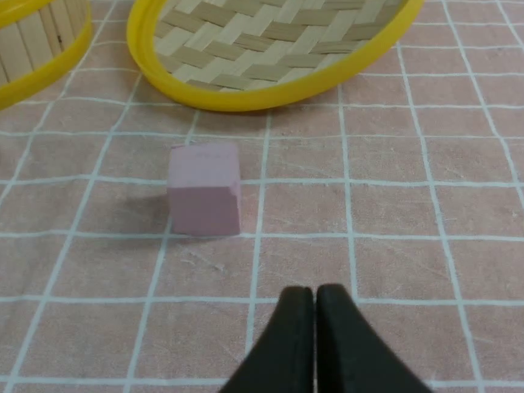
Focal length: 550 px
[request] In the real world, how wide is the pink cube at (204, 172)?
[reply] About 1.4 inches.
